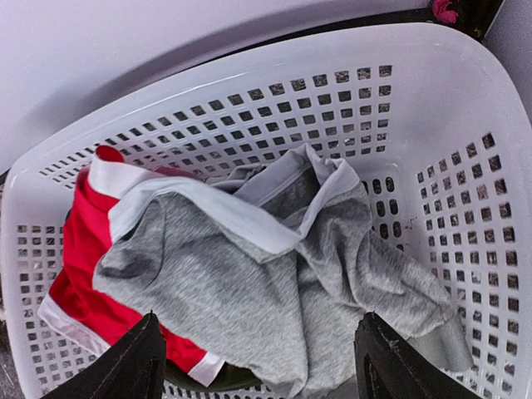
- What is the remaining forward travel for the fingers to reach the white basket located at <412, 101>?
A) 74 mm
B) 146 mm
- A) 74 mm
- Which way should you move, and how far in each direction, so you point directly at the white basket?
A) 79 mm to the right, then 78 mm up
B) 79 mm to the left, then 78 mm down
C) 79 mm to the left, then 78 mm up
D) 79 mm to the right, then 78 mm down
- A) 79 mm to the right, then 78 mm up
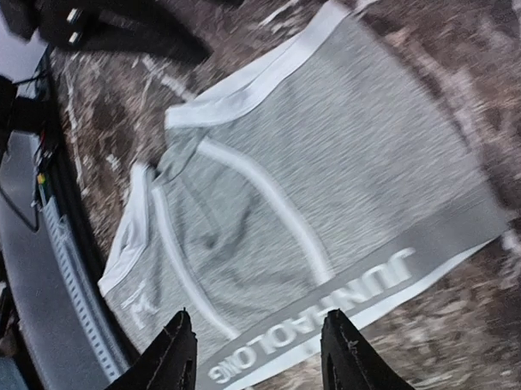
- What is the remaining forward travel for the fingers to reach the printed white logo located at <138, 304>?
A) 50 mm
B) 134 mm
C) 82 mm
- B) 134 mm
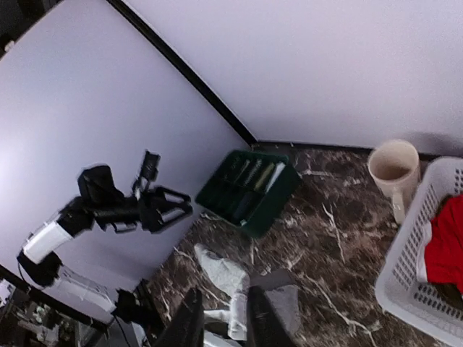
- What is the remaining forward travel for the fingers to reach the white basket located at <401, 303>?
A) 42 mm
B) 132 mm
C) 61 mm
D) 90 mm
- D) 90 mm
